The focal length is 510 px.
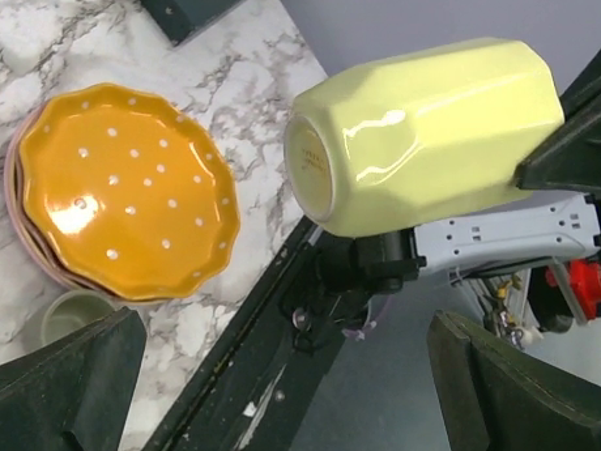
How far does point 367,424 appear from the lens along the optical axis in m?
0.669

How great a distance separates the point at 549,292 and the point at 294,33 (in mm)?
1146

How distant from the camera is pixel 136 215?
0.446m

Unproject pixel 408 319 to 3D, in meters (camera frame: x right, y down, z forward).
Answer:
(0.171, 0.150, 0.803)

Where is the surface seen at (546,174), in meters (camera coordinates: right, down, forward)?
(0.112, -0.023, 0.233)

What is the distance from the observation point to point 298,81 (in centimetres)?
75.7

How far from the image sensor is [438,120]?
0.212 m

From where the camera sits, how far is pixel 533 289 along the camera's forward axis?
5.028 ft

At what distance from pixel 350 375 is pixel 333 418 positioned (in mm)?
66

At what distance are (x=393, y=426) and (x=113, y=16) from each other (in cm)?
62.2

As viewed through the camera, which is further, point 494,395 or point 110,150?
point 110,150

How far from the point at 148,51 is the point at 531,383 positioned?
565 millimetres

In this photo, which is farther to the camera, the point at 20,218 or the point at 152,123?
the point at 152,123

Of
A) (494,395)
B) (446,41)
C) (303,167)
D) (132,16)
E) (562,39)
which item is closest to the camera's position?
(494,395)

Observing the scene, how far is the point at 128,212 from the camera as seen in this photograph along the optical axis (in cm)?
44.2

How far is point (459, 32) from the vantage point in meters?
0.744

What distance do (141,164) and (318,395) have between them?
0.344 m

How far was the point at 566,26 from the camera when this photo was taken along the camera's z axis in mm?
686

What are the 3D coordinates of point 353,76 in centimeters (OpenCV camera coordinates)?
(2.2, -6.3, 22.1)

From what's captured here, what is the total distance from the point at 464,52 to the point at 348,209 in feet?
0.291

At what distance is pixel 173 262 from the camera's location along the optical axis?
454mm

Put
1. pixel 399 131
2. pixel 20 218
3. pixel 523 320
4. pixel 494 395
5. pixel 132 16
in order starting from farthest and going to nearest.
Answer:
1. pixel 523 320
2. pixel 132 16
3. pixel 20 218
4. pixel 399 131
5. pixel 494 395

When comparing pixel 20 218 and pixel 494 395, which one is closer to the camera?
pixel 494 395
